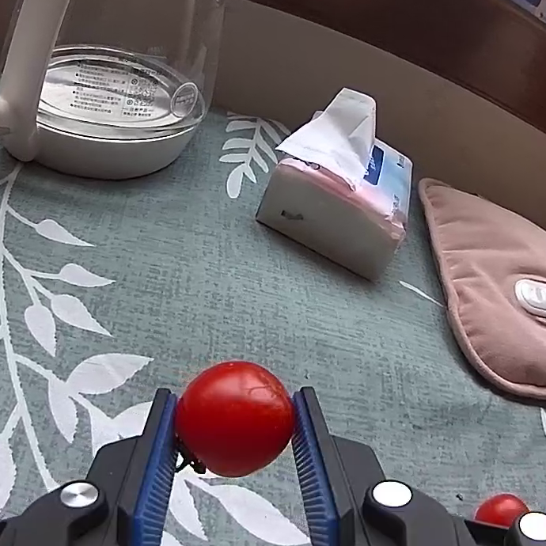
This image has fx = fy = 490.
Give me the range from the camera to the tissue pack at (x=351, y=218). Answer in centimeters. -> roughly 29.2 centimeters
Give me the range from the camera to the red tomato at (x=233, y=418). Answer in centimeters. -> roughly 10.8 centimeters
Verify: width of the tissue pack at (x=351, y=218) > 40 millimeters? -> yes
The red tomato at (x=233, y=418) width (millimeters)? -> roughly 27 millimeters
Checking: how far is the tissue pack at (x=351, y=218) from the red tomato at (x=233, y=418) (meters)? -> roughly 0.210 meters
